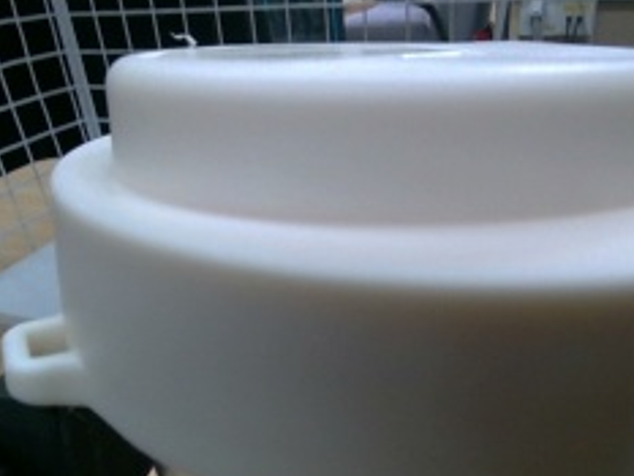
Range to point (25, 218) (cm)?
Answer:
54.8 centimeters.
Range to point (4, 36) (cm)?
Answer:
127.2 centimeters.
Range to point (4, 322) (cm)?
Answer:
37.5 centimeters.
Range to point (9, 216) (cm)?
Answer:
56.0 centimeters.
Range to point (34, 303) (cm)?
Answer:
39.1 centimeters.
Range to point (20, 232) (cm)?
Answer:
51.8 centimeters.
